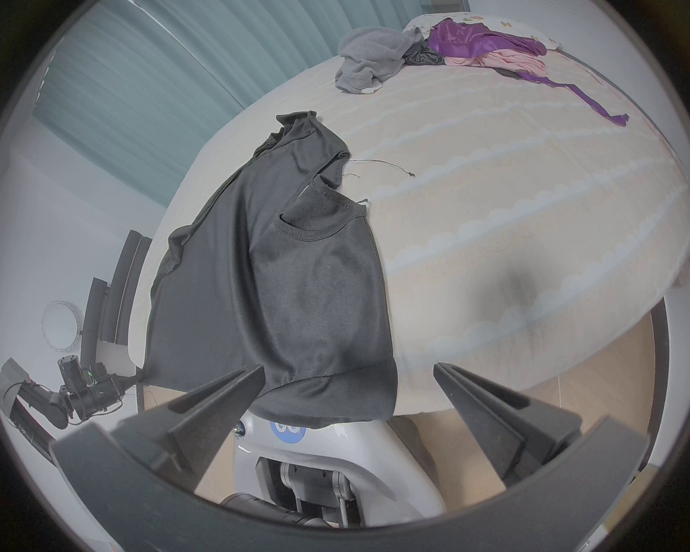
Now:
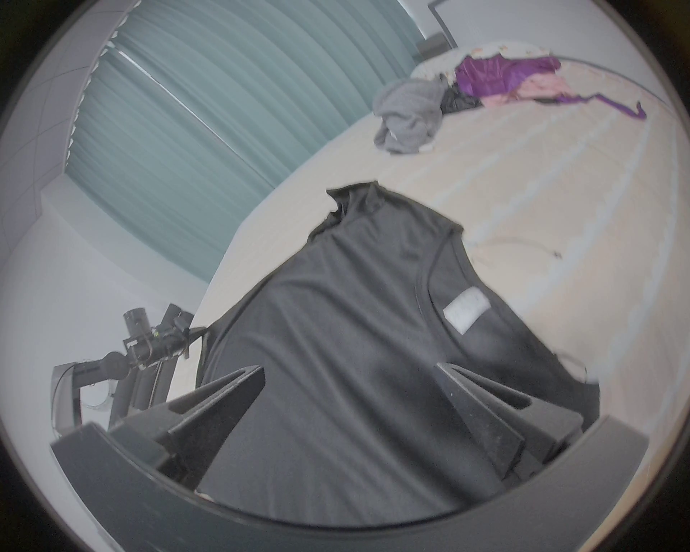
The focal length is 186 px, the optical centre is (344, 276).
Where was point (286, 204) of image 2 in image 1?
[248, 126]
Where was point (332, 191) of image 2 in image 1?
[280, 117]
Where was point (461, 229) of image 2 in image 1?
[348, 154]
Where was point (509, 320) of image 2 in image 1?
[351, 210]
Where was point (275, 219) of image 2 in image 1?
[235, 139]
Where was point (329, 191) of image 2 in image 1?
[278, 117]
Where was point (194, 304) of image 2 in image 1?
[154, 230]
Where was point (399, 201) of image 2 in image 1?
[320, 129]
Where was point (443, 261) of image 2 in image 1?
[329, 172]
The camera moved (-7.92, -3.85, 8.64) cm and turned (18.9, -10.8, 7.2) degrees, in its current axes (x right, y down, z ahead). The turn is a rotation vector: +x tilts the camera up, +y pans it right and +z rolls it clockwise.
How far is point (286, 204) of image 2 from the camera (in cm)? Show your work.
Same point in image 1: (248, 126)
Lens distortion: too large to triangulate
Depth by eye ~ 64.9 cm
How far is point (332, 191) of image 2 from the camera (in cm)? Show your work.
Same point in image 1: (280, 117)
Lens distortion: too large to triangulate
Depth by eye ~ 34.1 cm
